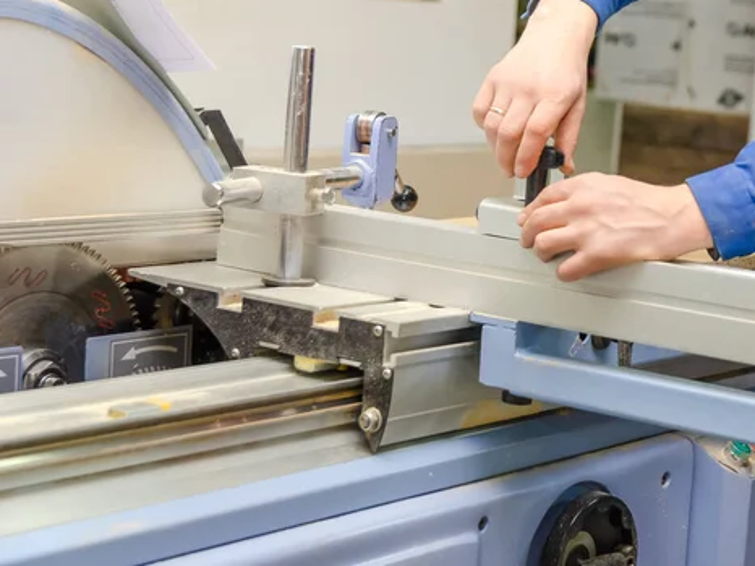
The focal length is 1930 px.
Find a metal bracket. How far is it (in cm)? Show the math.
Pixel: (222, 137)
Endpoints: (203, 109), (240, 164)
Size in pixels = √((240 − 203)² + (164 − 109)²) = 66 px
Real size ≈ 7.5 cm
Distance = focal length × real size / size in pixels = 1930 × 7.5 / 66 = 219.3 cm
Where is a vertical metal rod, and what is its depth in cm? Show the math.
Pixel: (295, 162)
Endpoints: (289, 284), (302, 46)
Size in pixels = √((302 − 289)² + (284 − 46)²) = 238 px
Real size ≈ 24.0 cm
Distance = focal length × real size / size in pixels = 1930 × 24.0 / 238 = 194.6 cm
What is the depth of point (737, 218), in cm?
176.0
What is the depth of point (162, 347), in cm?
199.7
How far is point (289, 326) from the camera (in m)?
1.866
